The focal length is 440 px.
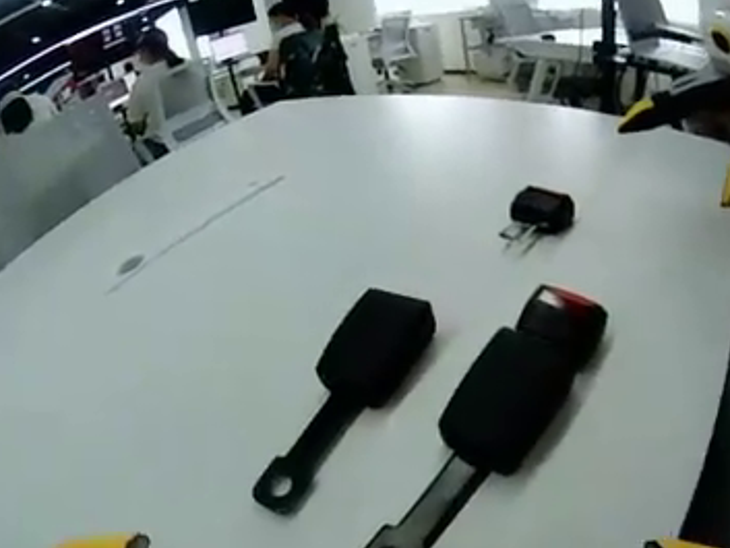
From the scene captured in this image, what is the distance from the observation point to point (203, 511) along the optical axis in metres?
0.215

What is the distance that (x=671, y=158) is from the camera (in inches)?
17.87

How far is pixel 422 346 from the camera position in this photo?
0.898ft

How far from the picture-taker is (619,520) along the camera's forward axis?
6.24 inches

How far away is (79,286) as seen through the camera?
51.6cm

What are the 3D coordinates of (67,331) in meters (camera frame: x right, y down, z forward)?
(-0.351, 0.056, 0.426)

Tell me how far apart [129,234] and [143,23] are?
5584 mm

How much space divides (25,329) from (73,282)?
10.1 cm

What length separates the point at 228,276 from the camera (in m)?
0.420

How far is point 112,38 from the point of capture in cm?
426.2

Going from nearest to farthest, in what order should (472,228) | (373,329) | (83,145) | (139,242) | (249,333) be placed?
(373,329), (249,333), (472,228), (139,242), (83,145)

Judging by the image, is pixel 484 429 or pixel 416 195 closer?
pixel 484 429

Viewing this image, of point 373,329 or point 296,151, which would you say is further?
point 296,151

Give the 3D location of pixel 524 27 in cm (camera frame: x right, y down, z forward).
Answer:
(97.2, -161.1, 236.5)

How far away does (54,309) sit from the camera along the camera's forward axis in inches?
19.08

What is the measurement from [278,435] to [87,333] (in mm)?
296

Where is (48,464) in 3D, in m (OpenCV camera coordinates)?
(-0.266, 0.145, 0.267)

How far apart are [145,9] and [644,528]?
250.29 inches

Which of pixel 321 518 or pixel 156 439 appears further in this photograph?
pixel 156 439

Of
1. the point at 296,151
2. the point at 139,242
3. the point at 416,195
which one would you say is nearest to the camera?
the point at 416,195

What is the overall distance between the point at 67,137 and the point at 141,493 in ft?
3.498

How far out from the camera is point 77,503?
0.763 ft

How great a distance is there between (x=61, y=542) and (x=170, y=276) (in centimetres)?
30.5
